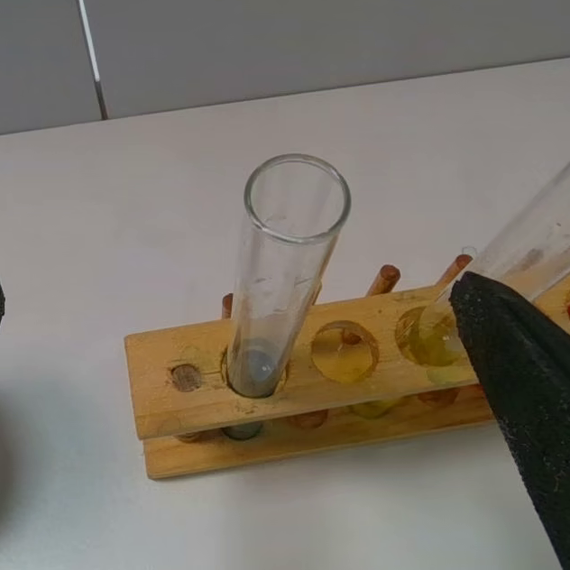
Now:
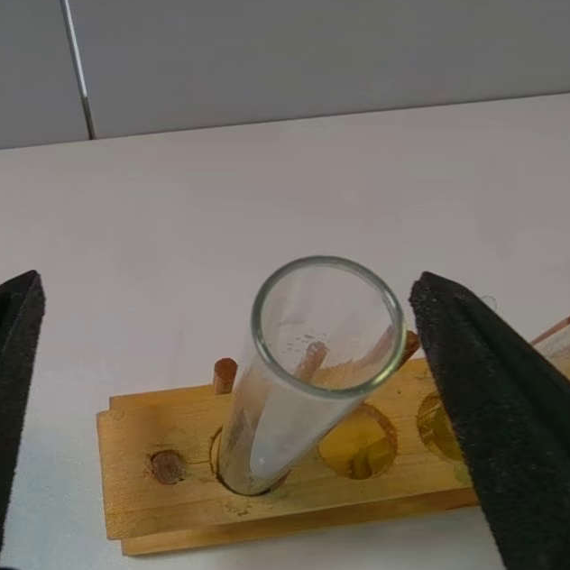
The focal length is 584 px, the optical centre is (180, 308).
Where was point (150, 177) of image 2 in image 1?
[159, 151]
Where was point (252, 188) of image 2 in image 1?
[252, 158]
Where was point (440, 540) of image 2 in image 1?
[429, 458]
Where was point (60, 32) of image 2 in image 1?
[75, 21]
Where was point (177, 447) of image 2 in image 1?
[192, 361]
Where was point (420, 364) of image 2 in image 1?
[399, 289]
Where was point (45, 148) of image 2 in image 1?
[62, 129]
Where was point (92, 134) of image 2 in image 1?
[105, 115]
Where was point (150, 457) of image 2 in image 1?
[170, 370]
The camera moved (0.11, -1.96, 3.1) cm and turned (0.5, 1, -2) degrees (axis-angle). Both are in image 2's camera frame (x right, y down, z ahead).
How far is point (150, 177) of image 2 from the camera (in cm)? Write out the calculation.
Same point in image 1: (159, 151)
Lens distortion: small
With the camera's turn undone = (159, 151) rotated by (-0.5, -1, 2) degrees = (154, 156)
Disparity in y = 156 - 177 = -21 px
Pixels from centre = 156 - 308 = -152 px
Depth = (focal length × move down - pixels from centre × move ahead) / disparity = (584 × (-1.96) - (-152) × 3.1) / (-21) = (-1144.64 - (-471.2)) / (-21) = -673.44 / (-21) = 32.1 cm
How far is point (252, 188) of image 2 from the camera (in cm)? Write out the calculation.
Same point in image 1: (252, 158)
Lens distortion: small
With the camera's turn undone = (252, 158) rotated by (-0.5, -1, 2) degrees = (247, 166)
Disparity in y = 166 - 188 = -22 px
Pixels from centre = 166 - 308 = -142 px
Depth = (focal length × move down - pixels from centre × move ahead) / disparity = (584 × (-1.96) - (-142) × 3.1) / (-22) = (-1144.64 - (-440.2)) / (-22) = -704.44 / (-22) = 32.0 cm
